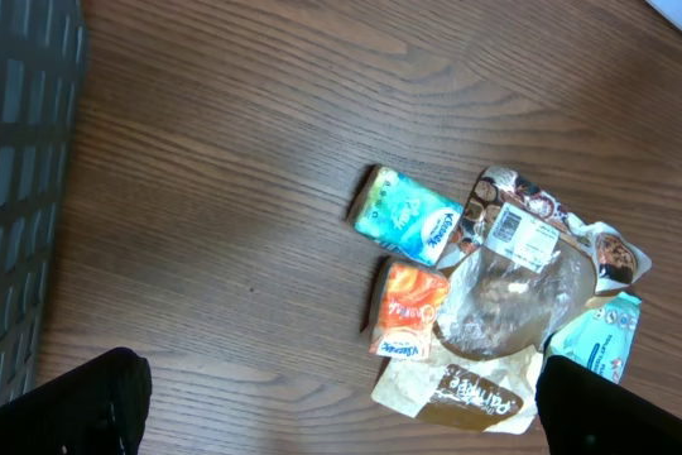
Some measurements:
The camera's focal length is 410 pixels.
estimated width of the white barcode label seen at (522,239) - 5 centimeters
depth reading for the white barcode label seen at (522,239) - 33 centimeters
